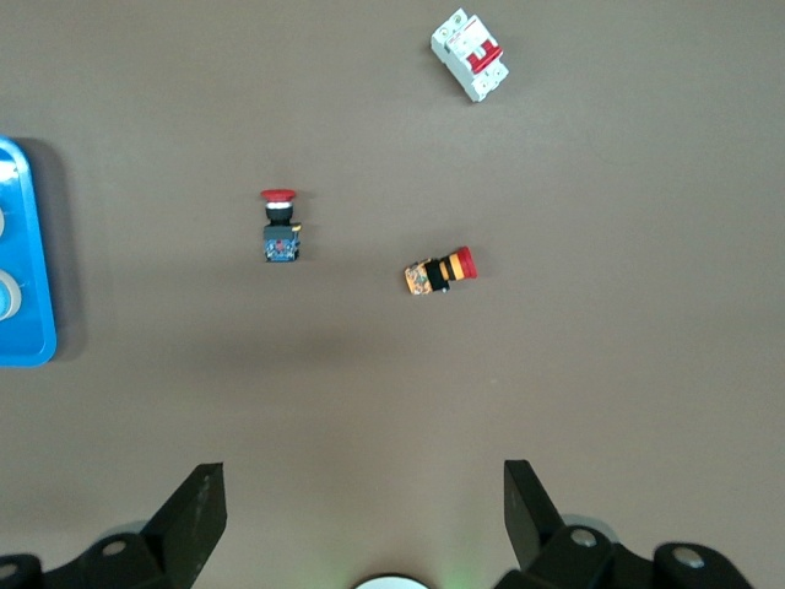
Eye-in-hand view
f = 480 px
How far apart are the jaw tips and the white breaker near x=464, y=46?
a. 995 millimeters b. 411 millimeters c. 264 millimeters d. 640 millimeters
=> b
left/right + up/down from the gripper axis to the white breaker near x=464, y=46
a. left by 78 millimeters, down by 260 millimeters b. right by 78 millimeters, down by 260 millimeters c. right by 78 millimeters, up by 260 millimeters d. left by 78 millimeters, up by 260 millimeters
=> c
